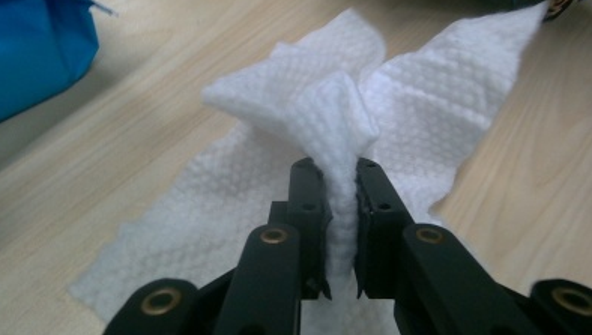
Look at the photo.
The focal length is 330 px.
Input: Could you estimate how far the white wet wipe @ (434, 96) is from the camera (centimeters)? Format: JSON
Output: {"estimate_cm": 10}
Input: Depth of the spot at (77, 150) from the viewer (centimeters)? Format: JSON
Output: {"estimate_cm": 12}
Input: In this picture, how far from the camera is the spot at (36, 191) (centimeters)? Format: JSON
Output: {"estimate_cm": 11}
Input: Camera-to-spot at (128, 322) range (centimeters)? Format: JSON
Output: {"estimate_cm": 5}
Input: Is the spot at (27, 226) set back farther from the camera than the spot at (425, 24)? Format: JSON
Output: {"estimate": false}
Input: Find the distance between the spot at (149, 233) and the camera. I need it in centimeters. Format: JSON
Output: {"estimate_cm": 10}
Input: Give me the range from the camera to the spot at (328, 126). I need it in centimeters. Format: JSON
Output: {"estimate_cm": 9}
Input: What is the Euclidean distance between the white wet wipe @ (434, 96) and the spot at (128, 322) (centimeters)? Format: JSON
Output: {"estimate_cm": 10}
